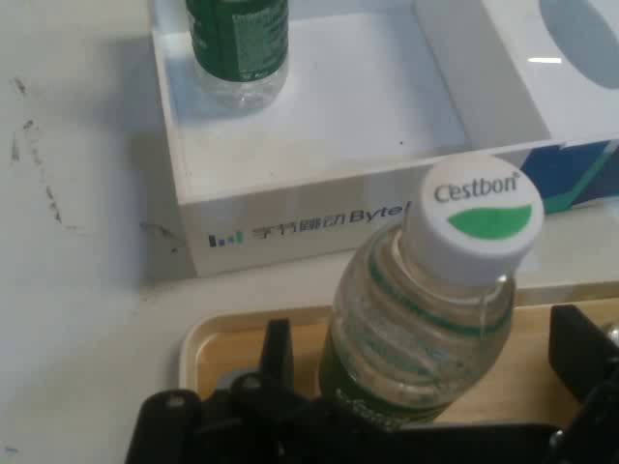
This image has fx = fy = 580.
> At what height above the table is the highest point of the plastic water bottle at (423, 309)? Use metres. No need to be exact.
0.19
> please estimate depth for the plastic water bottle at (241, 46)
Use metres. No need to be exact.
0.34
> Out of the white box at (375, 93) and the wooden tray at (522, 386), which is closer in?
wooden tray
